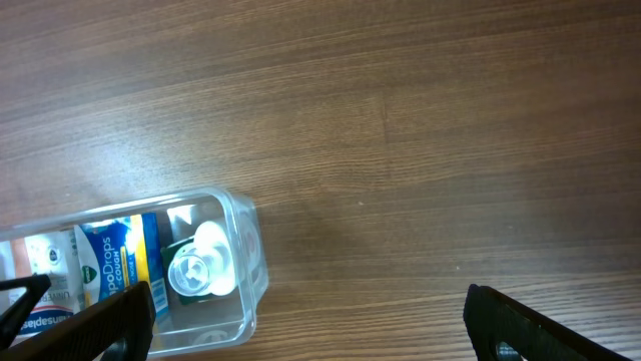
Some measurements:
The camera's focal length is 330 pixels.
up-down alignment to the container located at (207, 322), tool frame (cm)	23 down
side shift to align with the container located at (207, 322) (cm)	13 to the left
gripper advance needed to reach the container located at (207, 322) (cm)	19
